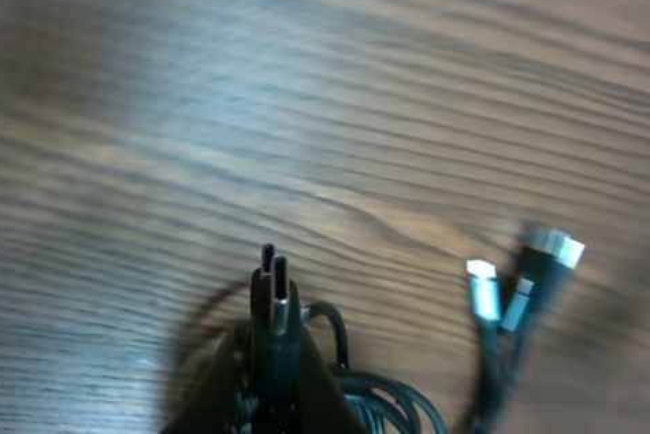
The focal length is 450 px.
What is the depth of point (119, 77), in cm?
14.4
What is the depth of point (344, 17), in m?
0.166
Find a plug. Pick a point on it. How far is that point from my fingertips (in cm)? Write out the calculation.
Where the fingertips would meet: pixel (274, 345), depth ≈ 9.5 cm
Plug: pixel (549, 255), depth ≈ 22.4 cm
Forward = object depth - fingertip depth = 22.4 - 9.5 = 12.9 cm
Right of the fingertips ≈ 13.9 cm
Down from the fingertips ≈ 0.0 cm
Straight-line distance = √(forward² + right² + down²) = √(12.9² + 13.9² + 0.0²) = 19.0 cm
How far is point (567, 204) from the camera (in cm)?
22.6
